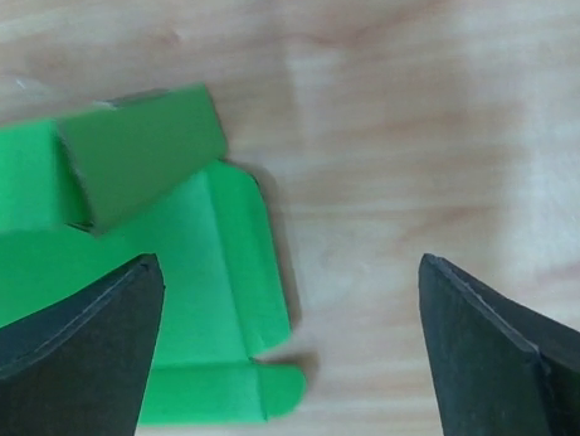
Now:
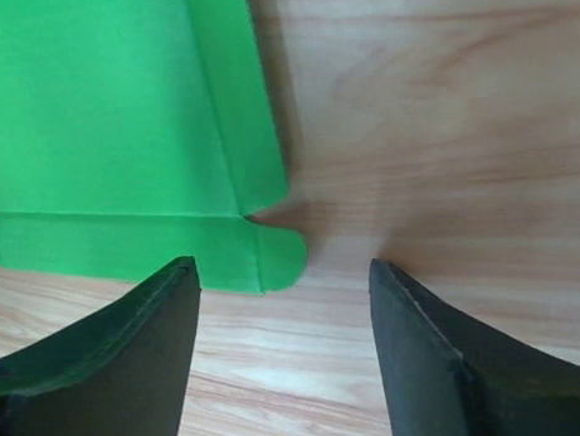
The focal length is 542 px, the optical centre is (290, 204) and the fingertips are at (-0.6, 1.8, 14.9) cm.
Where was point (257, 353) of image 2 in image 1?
out of view
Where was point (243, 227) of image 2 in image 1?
[253, 368]
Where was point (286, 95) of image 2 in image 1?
[287, 265]
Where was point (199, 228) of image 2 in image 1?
[214, 373]
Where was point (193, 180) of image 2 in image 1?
[206, 332]
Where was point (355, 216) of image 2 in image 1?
[341, 350]
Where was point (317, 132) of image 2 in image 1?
[312, 291]
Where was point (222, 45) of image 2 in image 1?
[237, 230]
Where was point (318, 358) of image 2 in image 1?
out of view
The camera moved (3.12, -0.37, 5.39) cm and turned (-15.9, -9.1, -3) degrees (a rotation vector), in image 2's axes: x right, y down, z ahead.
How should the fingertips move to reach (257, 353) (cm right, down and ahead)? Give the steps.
In image 1: out of view, so can't triangulate
Depth ≈ 18.9 cm
Right of the camera = (x - centre x) * depth / focal length = (257 - 290) * 18.9 / 542 = -1.2 cm
Down from the camera = (y - centre y) * depth / focal length = (353 - 204) * 18.9 / 542 = 5.2 cm
From the fingertips = (right, down, depth) - fingertips = (-1.2, 5.2, 18.9) - (-0.6, 1.8, 14.9) = (-0.6, 3.4, 4.0) cm
Between the fingers? no
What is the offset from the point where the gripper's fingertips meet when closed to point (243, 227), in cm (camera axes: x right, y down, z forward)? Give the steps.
In image 1: (253, 368)
Lens distortion: small
Without the rotation = (253, 368) rotated by (15.9, 9.1, 3) degrees = (335, 213)
Disparity in x = 335 - 243 = 92 px
Pixels from centre = 335 - 290 = 45 px
Depth = (focal length * move right - pixels from centre * move ahead) / disparity = (542 * 3.12 - 45 * 5.39) / 92 = (1691.04 - 242.55) / 92 = 1448.49 / 92 = 15.7 cm
Right of the camera = (x - centre x) * depth / focal length = (243 - 290) * 15.7 / 542 = -1.4 cm
Down from the camera = (y - centre y) * depth / focal length = (227 - 204) * 15.7 / 542 = 0.7 cm
From the fingertips = (right, down, depth) - fingertips = (-1.4, 0.7, 15.7) - (-0.6, 1.8, 14.9) = (-0.8, -1.1, 0.8) cm
Between the fingers? maybe
